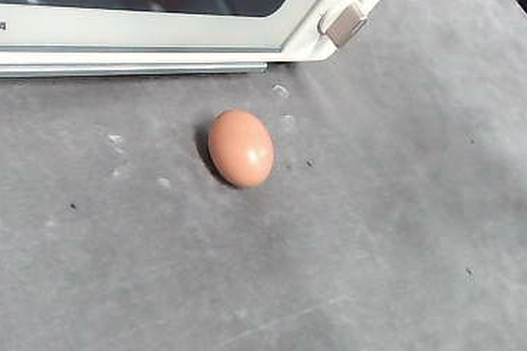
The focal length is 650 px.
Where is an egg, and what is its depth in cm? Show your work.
Location: (240, 146)
Endpoints: (241, 110), (241, 186)
Span in pixels = 186 − 110 = 76 px
Real span ≈ 5.4 cm
Distance from the camera = focal length × real span ÷ span in pixels = 650 × 5.4 ÷ 76 = 46.2 cm
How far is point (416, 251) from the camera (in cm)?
53.1
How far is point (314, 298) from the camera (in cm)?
44.8
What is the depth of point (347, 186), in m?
0.535
